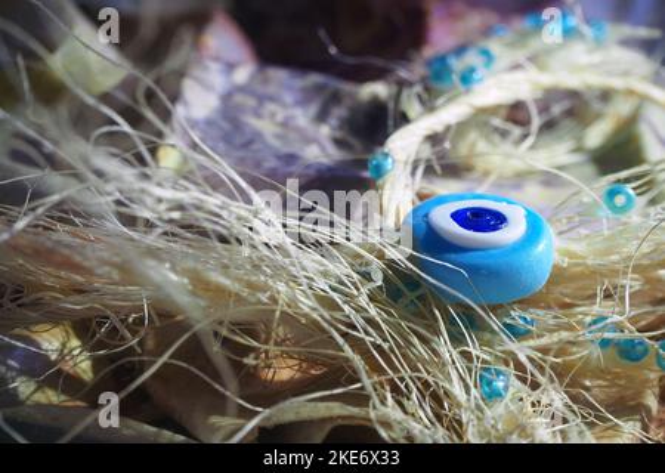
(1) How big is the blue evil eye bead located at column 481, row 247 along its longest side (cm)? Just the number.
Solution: 1.1
